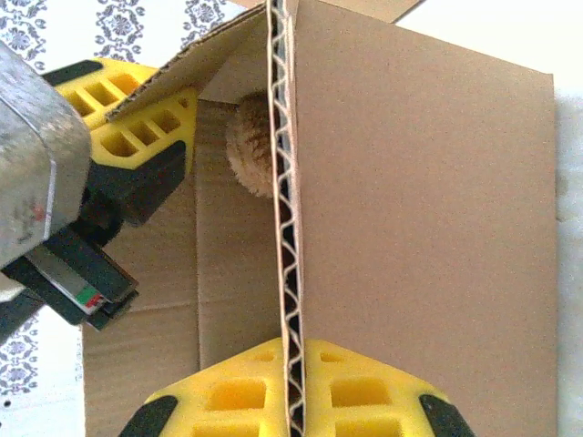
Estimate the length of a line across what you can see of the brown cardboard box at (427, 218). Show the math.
Actual size ~ 20.6 cm
Edge pixels: (196, 218), (554, 218)
Apparent size = 554 - 196 = 358 px
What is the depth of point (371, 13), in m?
0.31
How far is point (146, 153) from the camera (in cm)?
13.5
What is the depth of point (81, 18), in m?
0.56
